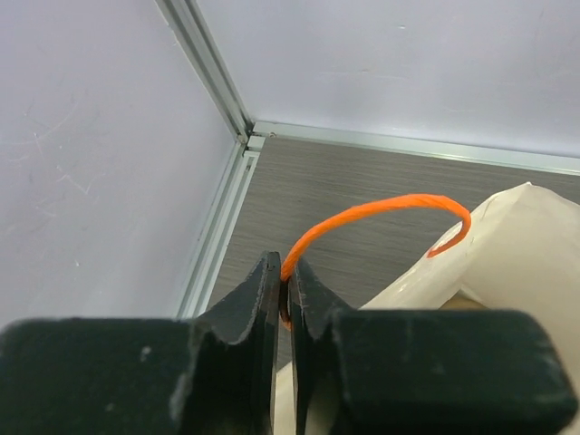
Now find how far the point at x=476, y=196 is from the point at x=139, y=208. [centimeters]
42.6 centimetres

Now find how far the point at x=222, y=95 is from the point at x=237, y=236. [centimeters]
20.9 centimetres

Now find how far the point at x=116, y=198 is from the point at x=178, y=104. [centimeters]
14.9 centimetres

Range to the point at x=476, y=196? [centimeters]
46.5 centimetres

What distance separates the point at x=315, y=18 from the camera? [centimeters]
39.8 centimetres

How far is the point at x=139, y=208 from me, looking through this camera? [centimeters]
42.1 centimetres

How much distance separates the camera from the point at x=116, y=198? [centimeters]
38.5 centimetres

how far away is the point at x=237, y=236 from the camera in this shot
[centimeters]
51.1 centimetres

